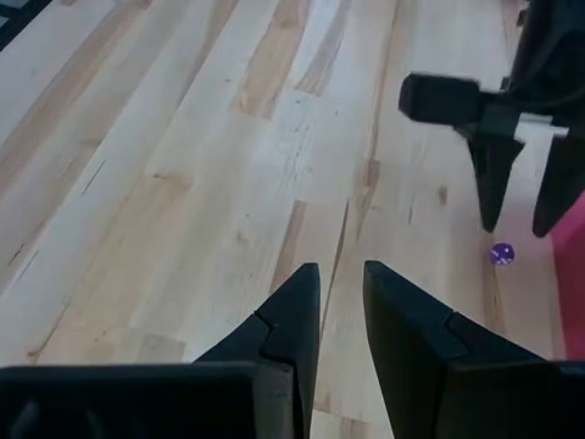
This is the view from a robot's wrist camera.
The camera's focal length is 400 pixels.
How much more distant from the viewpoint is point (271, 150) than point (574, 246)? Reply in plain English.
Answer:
2.8 inches more distance.
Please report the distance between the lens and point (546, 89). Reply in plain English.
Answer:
Depth: 8.7 inches.
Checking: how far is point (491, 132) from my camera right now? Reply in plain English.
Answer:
The camera is 9.4 inches from point (491, 132).
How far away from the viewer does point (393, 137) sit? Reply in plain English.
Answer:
I'd say 15.1 inches.
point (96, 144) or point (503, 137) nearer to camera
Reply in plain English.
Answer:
Looks like point (503, 137).
